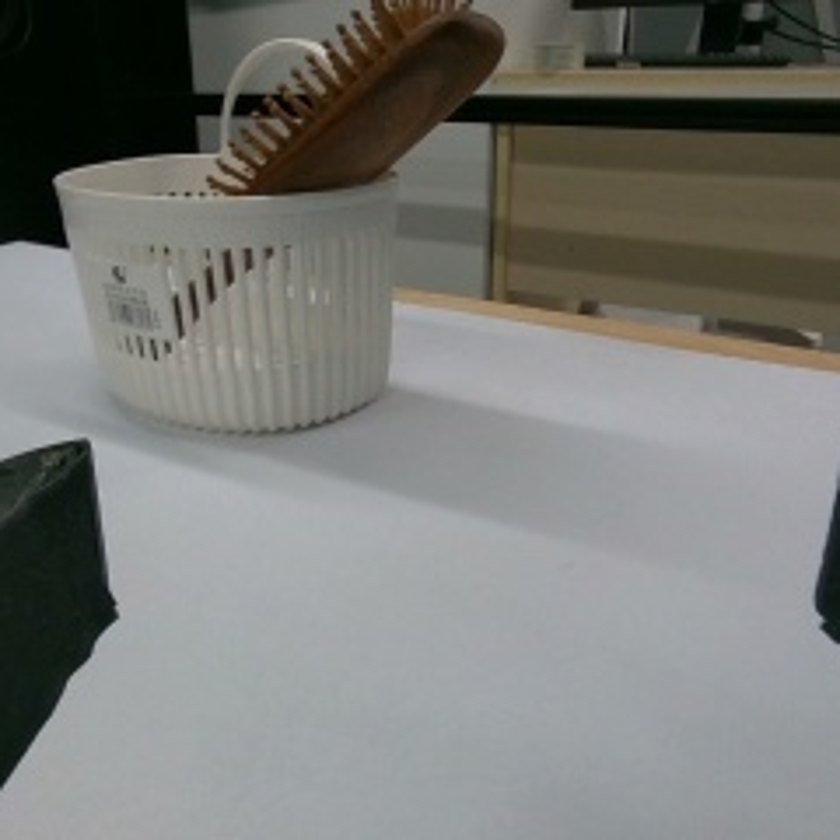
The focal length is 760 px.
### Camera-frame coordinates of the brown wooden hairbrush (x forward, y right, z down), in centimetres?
[26.7, -2.0, -10.1]

